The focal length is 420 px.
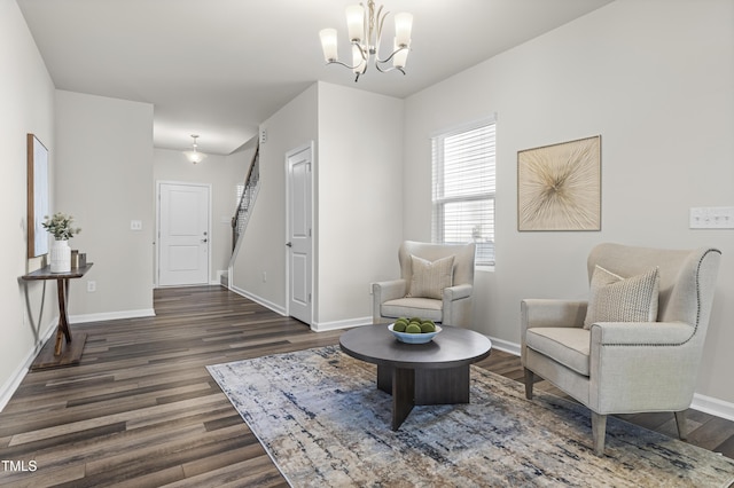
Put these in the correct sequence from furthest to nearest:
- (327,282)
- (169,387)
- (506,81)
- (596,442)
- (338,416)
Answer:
(327,282) → (506,81) → (169,387) → (338,416) → (596,442)

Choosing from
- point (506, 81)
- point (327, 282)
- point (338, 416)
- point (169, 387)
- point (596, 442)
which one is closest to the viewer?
point (596, 442)

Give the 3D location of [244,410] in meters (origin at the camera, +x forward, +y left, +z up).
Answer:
(2.48, 0.72, -0.98)

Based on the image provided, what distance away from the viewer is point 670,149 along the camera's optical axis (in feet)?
8.73

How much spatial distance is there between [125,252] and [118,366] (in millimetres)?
2207

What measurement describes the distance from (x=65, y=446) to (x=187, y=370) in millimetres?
1165

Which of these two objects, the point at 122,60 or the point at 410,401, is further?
the point at 122,60

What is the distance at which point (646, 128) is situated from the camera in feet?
9.12

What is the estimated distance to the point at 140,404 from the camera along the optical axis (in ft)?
8.43

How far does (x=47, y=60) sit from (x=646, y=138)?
504 centimetres

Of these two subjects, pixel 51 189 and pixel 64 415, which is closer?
pixel 64 415

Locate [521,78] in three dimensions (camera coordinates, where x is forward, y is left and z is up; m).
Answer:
(3.62, -1.32, 1.42)

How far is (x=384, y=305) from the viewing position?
3631 millimetres

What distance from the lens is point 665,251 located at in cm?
241

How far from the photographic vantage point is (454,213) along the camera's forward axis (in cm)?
438

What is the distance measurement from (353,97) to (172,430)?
3.68m

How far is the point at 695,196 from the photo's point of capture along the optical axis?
8.33 feet

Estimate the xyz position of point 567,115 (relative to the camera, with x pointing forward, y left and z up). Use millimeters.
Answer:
(3266, -1544, 995)

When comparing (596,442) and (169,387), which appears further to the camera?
(169,387)

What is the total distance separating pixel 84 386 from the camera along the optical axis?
287 cm

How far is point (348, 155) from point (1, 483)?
3741 mm

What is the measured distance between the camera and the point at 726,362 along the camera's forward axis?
8.04ft

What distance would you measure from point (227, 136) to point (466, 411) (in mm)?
6035
